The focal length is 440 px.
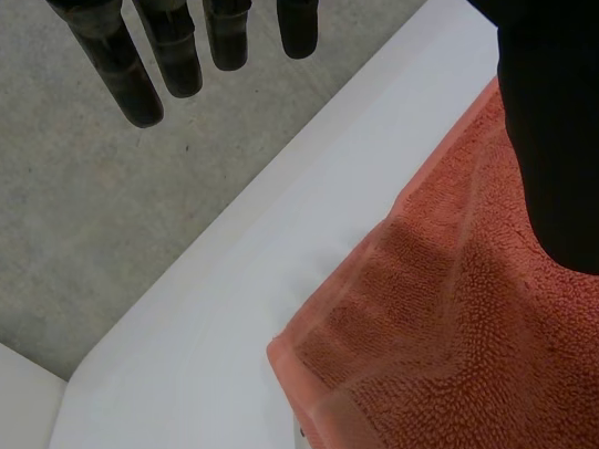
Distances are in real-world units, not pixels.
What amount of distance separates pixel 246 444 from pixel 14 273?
0.488m

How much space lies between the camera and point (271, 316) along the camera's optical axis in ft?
1.076

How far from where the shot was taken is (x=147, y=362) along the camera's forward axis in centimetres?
43.9

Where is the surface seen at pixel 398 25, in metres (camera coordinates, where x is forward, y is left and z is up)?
(0.683, -0.157, 0.317)

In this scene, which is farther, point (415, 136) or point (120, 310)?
point (120, 310)

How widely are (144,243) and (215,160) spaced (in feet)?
0.514

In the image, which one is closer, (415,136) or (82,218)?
(415,136)

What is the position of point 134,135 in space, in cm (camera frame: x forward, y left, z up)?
(59.6, 22.4, 12.1)

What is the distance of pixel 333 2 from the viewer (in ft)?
2.116

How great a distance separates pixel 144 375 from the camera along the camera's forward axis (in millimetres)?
421

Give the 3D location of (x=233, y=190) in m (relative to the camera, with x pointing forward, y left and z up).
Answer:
(0.653, 0.099, 0.051)

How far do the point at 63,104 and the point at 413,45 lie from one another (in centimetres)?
45.9

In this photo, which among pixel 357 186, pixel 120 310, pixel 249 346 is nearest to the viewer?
pixel 249 346

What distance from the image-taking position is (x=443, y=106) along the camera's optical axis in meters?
0.375

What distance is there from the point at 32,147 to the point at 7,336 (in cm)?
25.9

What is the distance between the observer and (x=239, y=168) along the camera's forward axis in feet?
2.137

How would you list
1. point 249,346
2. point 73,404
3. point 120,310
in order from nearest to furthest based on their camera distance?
1. point 249,346
2. point 73,404
3. point 120,310

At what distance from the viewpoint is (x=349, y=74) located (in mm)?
674

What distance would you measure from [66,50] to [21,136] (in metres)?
0.123

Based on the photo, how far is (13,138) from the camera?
21.75 inches

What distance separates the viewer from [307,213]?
415 mm

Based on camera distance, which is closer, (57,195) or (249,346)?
(249,346)
